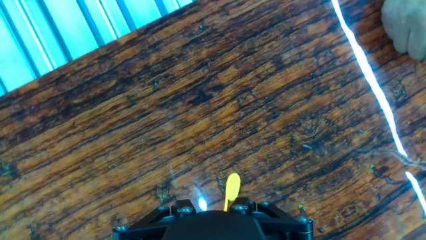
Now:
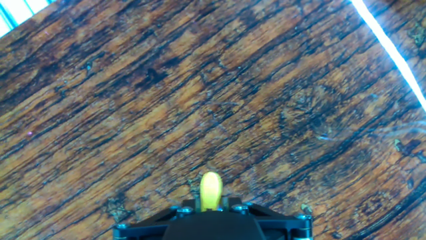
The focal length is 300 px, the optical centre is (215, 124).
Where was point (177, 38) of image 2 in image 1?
[224, 70]
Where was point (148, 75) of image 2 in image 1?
[198, 94]
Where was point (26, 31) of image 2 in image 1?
[111, 50]
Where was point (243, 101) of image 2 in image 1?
[266, 123]
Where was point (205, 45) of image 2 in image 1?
[244, 77]
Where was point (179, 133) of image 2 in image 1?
[216, 141]
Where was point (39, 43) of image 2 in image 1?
[120, 60]
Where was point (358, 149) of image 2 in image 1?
[344, 168]
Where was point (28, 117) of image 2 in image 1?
[103, 115]
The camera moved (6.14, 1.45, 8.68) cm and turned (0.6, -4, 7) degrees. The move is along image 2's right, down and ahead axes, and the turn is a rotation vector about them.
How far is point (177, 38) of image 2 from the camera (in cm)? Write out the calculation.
Match in image 1: (224, 70)
Lens distortion: small
With the camera's turn undone = (224, 70) rotated by (-0.6, 4, -7) degrees = (238, 71)
Shift in x = 238 - 177 = 61 px
Pixels from centre = 238 - 215 = 23 px
Depth = (focal length * move right - pixels from centre * move ahead) / shift = (300 * 6.14 - 23 * 8.68) / 61 = (1842 - 199.64) / 61 = 1642.36 / 61 = 26.9 cm
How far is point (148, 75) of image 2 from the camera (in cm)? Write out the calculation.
Match in image 1: (198, 94)
Lens distortion: small
With the camera's turn undone = (198, 94) rotated by (-0.6, 4, -7) degrees = (216, 98)
Shift in x = 216 - 148 = 68 px
Pixels from centre = 216 - 215 = 1 px
Depth = (focal length * move right - pixels from centre * move ahead) / shift = (300 * 6.14 - 1 * 8.68) / 68 = (1842 - 8.68) / 68 = 1833.32 / 68 = 27.0 cm
